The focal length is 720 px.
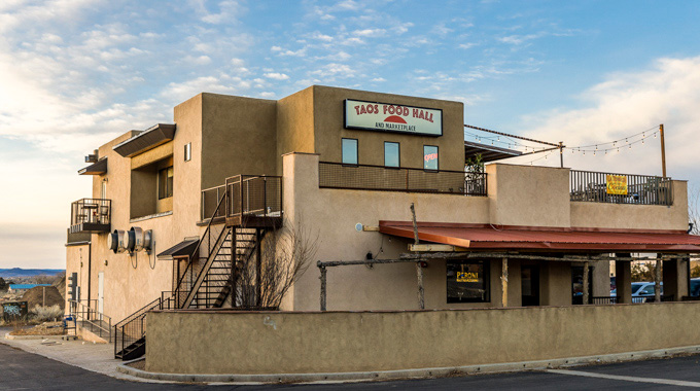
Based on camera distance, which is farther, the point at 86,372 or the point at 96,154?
the point at 96,154

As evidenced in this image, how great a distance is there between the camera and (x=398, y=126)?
27.5m

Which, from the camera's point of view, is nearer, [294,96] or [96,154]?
[294,96]

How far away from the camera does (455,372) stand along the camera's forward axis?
55.6 ft

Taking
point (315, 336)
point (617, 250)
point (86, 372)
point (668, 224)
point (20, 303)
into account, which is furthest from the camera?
point (20, 303)

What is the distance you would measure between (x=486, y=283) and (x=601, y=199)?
6568mm

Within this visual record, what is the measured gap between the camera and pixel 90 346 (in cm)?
2752

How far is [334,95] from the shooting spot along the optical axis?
26438mm

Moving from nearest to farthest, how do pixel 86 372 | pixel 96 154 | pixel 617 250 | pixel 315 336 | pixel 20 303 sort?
pixel 315 336, pixel 86 372, pixel 617 250, pixel 96 154, pixel 20 303

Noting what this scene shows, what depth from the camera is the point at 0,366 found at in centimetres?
2142

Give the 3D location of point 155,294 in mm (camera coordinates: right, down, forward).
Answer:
(-7696, 3940, 28641)

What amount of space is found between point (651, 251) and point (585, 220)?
2.72 metres

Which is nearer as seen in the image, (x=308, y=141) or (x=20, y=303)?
(x=308, y=141)

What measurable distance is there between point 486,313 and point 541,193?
871cm

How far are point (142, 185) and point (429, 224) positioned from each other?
15322mm

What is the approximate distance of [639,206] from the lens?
2831cm

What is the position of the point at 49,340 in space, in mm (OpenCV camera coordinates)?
(-12551, 6049, 30203)

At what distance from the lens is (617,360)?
19.4 m

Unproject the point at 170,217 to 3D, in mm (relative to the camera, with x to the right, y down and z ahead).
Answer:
(-7004, 863, 28156)

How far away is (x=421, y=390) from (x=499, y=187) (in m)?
11.2

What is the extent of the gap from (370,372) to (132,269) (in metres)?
18.4

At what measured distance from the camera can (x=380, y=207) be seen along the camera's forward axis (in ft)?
73.3

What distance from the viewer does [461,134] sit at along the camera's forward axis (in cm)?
2908
